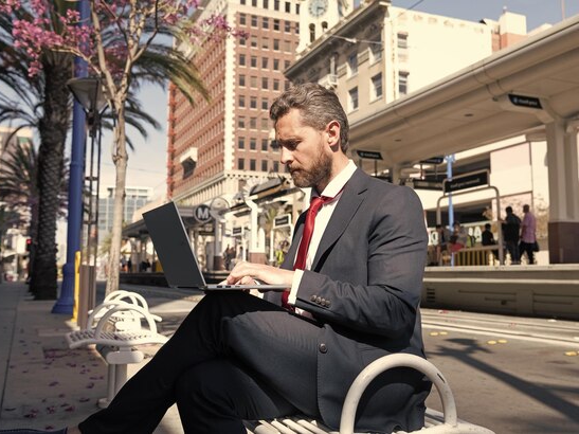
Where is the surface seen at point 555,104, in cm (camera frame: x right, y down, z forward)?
(589, -250, 1387)

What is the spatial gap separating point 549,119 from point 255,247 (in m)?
13.7

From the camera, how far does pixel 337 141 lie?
2.26 metres

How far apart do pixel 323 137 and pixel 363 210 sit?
0.33m

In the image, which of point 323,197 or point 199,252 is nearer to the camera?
point 323,197

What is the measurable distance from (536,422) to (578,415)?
1.30 ft

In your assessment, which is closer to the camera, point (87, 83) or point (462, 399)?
point (462, 399)

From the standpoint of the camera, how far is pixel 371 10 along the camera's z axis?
136ft

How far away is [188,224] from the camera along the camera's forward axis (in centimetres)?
3488

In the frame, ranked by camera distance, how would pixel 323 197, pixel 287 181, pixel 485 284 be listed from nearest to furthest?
pixel 323 197
pixel 485 284
pixel 287 181

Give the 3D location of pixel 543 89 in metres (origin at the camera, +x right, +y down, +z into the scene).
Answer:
(5.38, -2.70, 13.26)

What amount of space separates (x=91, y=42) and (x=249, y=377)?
8.87m

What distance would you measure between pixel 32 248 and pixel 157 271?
7.02 meters

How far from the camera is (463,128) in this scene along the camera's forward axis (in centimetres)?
1715

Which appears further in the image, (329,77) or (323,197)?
(329,77)

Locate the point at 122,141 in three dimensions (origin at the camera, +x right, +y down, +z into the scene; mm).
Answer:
(-2030, -919, 7693)

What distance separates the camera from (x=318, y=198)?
7.60 feet

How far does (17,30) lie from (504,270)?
369 inches

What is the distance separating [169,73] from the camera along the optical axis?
45.7ft

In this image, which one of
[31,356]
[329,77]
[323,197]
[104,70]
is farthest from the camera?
[329,77]

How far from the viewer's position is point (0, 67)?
16400 mm

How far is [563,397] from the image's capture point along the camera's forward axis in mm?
4734

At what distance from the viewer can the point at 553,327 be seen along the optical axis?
930 cm
